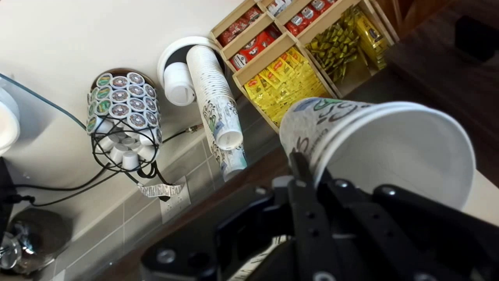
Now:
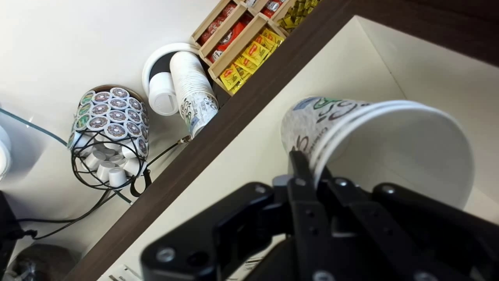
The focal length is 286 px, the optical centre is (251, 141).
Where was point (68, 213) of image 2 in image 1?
[67, 182]
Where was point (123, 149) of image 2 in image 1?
[141, 137]
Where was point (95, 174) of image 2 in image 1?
[108, 155]
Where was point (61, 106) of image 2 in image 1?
[73, 82]
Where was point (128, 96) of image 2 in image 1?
[144, 83]
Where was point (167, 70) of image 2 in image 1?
[184, 61]
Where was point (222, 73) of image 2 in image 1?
[247, 83]
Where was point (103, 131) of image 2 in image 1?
[125, 119]
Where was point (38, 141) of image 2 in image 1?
[44, 112]
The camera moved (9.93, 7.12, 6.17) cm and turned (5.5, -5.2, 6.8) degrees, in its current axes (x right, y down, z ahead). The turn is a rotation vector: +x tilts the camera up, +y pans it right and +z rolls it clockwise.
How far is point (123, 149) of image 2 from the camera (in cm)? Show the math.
In image 1: (141, 137)
Lens distortion: small
Corrected for the turn = (141, 137) rotated by (-5.5, 5.2, -6.8) degrees = (171, 175)
Shift in x = 171 - 123 = 48 px
Pixels from centre = 171 - 251 = -80 px
Depth = (focal length * move right - pixels from centre * move ahead) / shift = (286 * 9.93 - (-80) * 6.17) / 48 = (2839.98 - (-493.6)) / 48 = 3333.58 / 48 = 69.4 cm
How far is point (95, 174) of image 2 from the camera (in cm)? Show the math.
In image 1: (108, 155)
Lens distortion: small
Corrected for the turn = (108, 155) rotated by (-5.5, 5.2, -6.8) degrees = (142, 197)
Shift in x = 142 - 95 = 47 px
Pixels from centre = 142 - 251 = -109 px
Depth = (focal length * move right - pixels from centre * move ahead) / shift = (286 * 9.93 - (-109) * 6.17) / 47 = (2839.98 - (-672.53)) / 47 = 3512.51 / 47 = 74.7 cm
